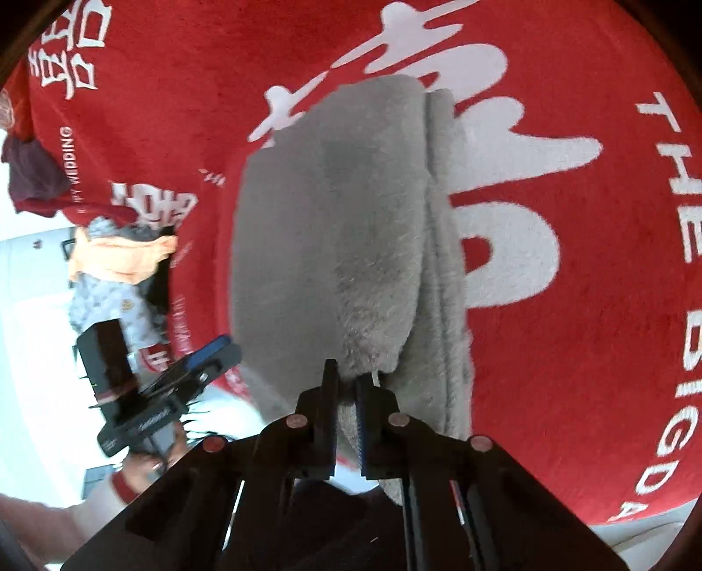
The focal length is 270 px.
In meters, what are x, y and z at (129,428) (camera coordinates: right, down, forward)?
(-0.156, 0.094, 0.131)

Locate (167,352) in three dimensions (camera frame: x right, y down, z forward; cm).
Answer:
(-72.6, 22.0, 92.0)

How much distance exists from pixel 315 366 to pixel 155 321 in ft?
2.988

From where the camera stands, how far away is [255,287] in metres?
0.201

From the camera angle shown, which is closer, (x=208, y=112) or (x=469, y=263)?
(x=469, y=263)

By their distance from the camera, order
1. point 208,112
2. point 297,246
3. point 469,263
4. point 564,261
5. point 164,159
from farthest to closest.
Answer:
1. point 164,159
2. point 208,112
3. point 297,246
4. point 469,263
5. point 564,261

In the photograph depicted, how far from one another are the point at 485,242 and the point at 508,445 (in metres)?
0.116

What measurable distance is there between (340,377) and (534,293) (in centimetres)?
10.2

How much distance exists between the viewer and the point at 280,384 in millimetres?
179

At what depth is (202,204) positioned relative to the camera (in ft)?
1.778

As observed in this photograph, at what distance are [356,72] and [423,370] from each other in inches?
10.32

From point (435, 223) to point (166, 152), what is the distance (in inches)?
20.35

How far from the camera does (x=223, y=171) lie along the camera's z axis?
0.439 m

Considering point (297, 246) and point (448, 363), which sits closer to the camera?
point (448, 363)

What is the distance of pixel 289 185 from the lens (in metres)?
0.180

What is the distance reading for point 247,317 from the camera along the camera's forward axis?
0.685 ft

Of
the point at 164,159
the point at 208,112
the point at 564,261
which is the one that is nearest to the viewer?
the point at 564,261

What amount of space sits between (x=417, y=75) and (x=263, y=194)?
6.26 inches

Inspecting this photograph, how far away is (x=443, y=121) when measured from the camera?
122mm

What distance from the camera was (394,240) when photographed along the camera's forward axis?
0.106 metres

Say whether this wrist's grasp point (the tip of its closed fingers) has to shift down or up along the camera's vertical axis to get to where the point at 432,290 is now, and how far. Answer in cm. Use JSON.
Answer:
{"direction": "up", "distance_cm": 4.0}

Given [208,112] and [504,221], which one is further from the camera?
[208,112]

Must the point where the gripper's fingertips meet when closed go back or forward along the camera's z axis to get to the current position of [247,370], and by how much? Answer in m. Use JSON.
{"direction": "forward", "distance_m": 0.083}

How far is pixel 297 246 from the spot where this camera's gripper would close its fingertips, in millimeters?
85

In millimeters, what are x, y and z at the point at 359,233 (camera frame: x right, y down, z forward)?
(7, -29, 119)

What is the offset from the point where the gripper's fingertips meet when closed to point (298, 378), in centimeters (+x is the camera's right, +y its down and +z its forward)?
(-3.0, 1.4, 3.5)

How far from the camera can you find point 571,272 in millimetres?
93
